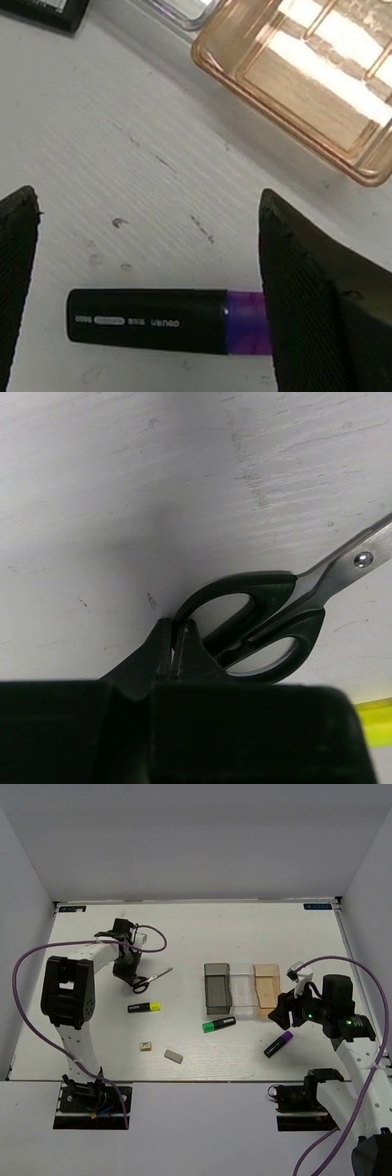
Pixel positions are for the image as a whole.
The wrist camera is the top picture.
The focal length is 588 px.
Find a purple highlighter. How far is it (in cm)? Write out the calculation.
Pixel: (172, 317)
Endpoints: (168, 350), (170, 289)
Apparent size = √((170 - 168)² + (350 - 289)²) = 61 px
Real size ≈ 2.7 cm
Depth = focal length × real size / apparent size = 588 × 2.7 / 61 = 26.0 cm
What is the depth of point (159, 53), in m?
0.276
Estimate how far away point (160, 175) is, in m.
0.272
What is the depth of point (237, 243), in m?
0.264
